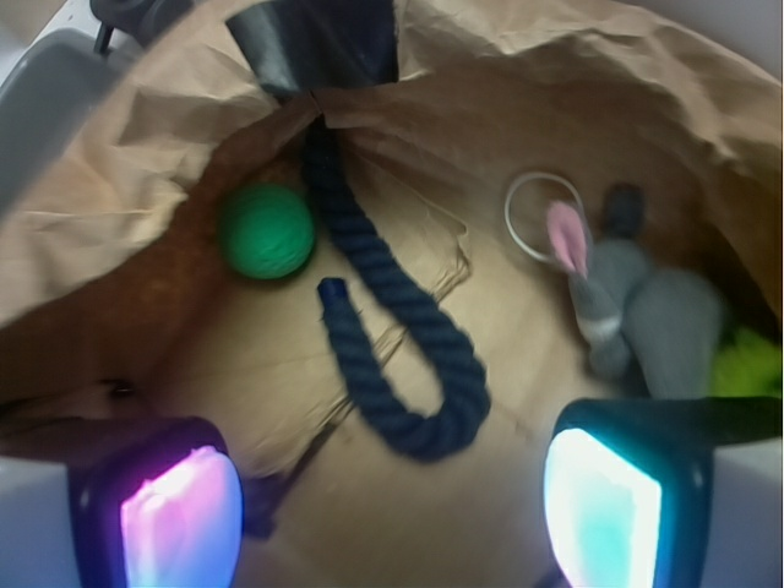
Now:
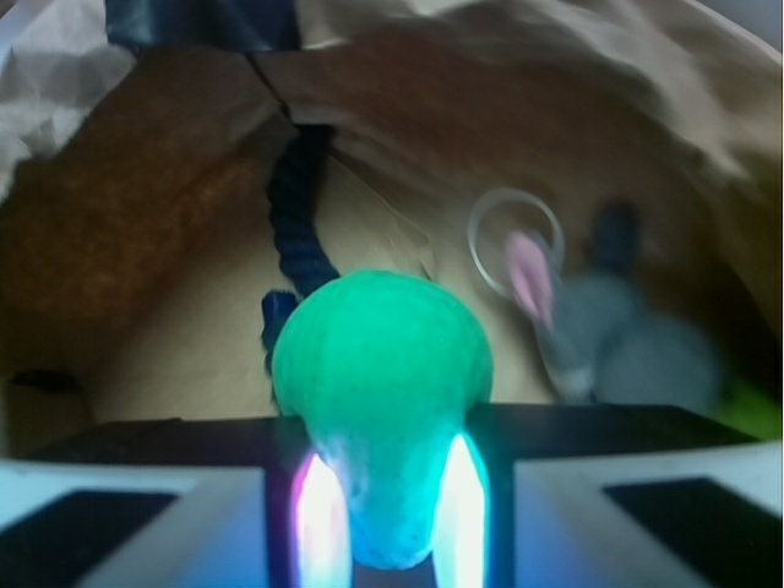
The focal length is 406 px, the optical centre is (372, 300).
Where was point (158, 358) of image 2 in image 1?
[218, 355]
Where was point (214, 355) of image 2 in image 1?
[273, 347]
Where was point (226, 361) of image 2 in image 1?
[285, 351]
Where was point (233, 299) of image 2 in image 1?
[283, 294]
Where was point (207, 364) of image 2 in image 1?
[268, 355]
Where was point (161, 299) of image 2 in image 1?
[211, 301]
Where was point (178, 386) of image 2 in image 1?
[242, 379]
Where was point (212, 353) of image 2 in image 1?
[271, 345]
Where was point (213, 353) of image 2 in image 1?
[272, 345]
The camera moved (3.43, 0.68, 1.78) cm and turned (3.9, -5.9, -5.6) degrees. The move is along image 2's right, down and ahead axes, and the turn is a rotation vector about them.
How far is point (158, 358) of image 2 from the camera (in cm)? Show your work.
In image 1: (218, 355)
Lens distortion: small
Without the rotation = (218, 355) rotated by (-3.9, 5.9, 5.6) degrees = (257, 368)
Disparity in x = 257 - 158 = 99 px
Pixels from centre = 257 - 372 = -115 px
Depth = (focal length · move right - pixels from centre · move ahead) / disparity = (406 · 3.43 - (-115) · 1.78) / 99 = (1392.58 - (-204.7)) / 99 = 1597.28 / 99 = 16.1 cm
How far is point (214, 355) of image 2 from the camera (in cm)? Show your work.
In image 1: (273, 347)
Lens distortion: small
Without the rotation = (273, 347) rotated by (-3.9, 5.9, 5.6) degrees = (310, 366)
Disparity in x = 310 - 214 = 96 px
Pixels from centre = 310 - 372 = -62 px
Depth = (focal length · move right - pixels from centre · move ahead) / disparity = (406 · 3.43 - (-62) · 1.78) / 96 = (1392.58 - (-110.36)) / 96 = 1502.94 / 96 = 15.7 cm
